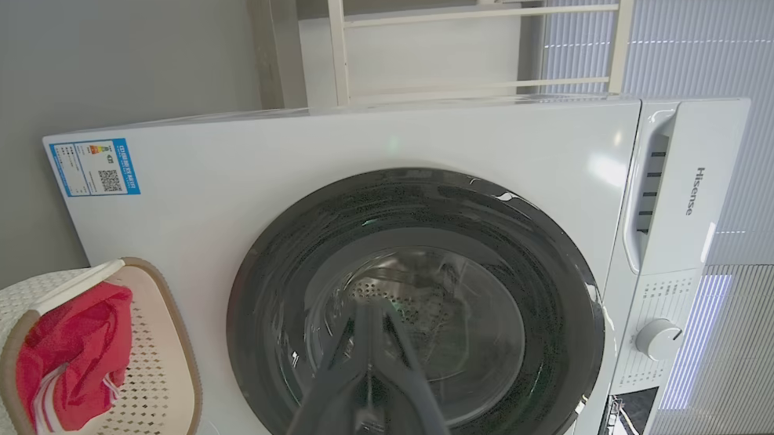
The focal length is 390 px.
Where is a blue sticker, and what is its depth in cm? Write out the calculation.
Pixel: (92, 162)
Endpoints: (92, 140), (97, 195)
Apparent size = sqrt((97 - 92)**2 + (195 - 140)**2) = 55 px
Physical size ~ 6.3 cm
Depth = focal length * physical size / apparent size = 390 * 6.3 / 55 = 44.7 cm
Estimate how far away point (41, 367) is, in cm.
37.1
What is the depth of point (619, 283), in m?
0.443
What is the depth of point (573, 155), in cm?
38.4
